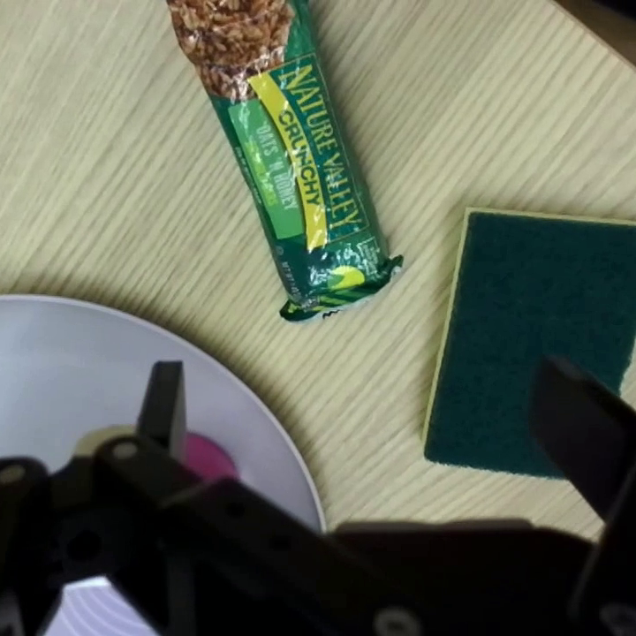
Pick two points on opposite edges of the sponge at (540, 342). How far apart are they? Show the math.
True size ≈ 7.2 cm
Edges: (446, 325), (631, 360)
Size in the image = √((631 - 446)² + (360 - 325)²) = 188 px
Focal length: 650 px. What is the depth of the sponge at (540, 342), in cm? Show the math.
Depth = focal length · true size / size in the image = 650 · 7.2 / 188 = 24.9 cm
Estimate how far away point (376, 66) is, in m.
0.249
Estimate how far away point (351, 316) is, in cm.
28.1
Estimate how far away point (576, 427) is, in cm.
14.0
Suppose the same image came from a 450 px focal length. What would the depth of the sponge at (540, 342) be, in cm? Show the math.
Depth = focal length · true size / size in the image = 450 · 7.2 / 188 = 17.2 cm
